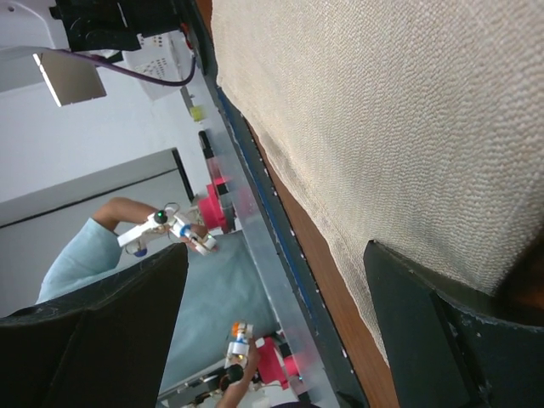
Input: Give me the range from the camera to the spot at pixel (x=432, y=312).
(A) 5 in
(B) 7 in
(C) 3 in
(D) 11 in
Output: (C) 3 in
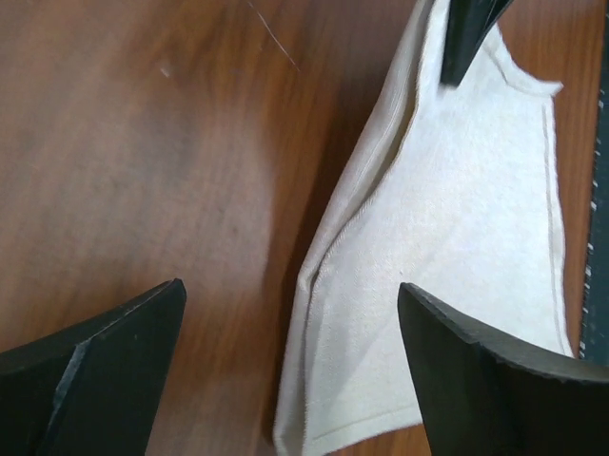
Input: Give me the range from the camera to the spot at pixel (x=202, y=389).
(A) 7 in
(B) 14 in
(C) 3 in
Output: (A) 7 in
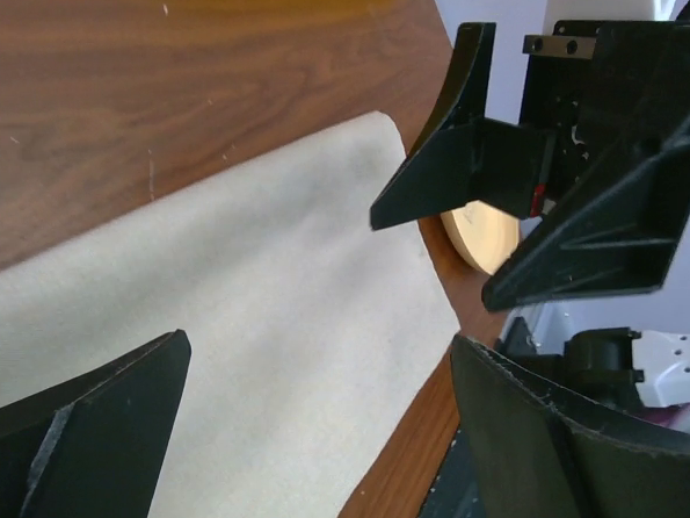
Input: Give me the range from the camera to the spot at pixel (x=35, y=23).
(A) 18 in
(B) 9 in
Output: (B) 9 in
